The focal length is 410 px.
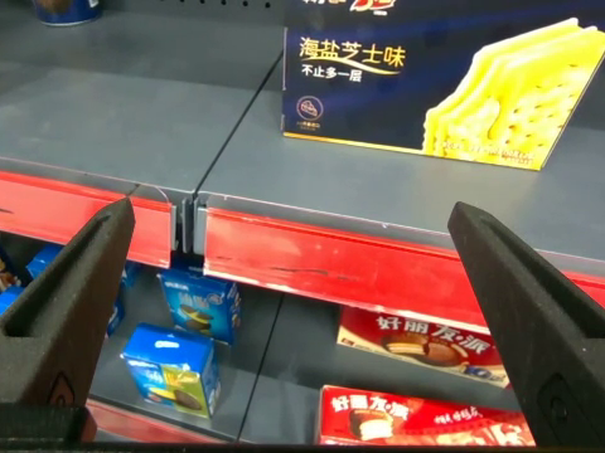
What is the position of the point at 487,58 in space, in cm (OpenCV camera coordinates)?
(10.8, -9.9, 25.2)

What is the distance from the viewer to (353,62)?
0.262 metres

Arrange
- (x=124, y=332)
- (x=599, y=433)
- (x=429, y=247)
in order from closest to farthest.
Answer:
(x=599, y=433)
(x=429, y=247)
(x=124, y=332)

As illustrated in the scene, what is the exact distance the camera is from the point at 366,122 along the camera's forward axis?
0.288 m

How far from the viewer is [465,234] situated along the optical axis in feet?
0.399

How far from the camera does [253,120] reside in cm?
31.1

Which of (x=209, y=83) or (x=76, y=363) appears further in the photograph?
(x=209, y=83)

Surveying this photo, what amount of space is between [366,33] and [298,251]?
0.136 metres

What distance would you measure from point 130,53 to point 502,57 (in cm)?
32.4

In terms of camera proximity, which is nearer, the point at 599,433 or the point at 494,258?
the point at 599,433

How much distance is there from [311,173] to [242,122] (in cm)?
7.7

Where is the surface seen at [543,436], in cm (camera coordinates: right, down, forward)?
(4.8, 4.2, 8.7)

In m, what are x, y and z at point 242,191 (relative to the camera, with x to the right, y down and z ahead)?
(-0.037, -0.021, 0.248)

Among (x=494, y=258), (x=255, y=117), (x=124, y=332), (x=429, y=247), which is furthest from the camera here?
(x=124, y=332)

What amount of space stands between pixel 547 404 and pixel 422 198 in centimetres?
18.1

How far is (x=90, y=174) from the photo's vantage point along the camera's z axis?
0.253 metres

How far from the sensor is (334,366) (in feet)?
2.037

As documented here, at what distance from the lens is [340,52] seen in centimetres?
25.9

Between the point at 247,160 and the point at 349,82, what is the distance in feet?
0.274

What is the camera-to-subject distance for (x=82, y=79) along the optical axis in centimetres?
34.5

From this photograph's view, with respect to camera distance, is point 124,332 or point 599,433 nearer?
point 599,433

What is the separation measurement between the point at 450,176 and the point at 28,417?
267 millimetres

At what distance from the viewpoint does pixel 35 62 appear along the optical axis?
14.48 inches
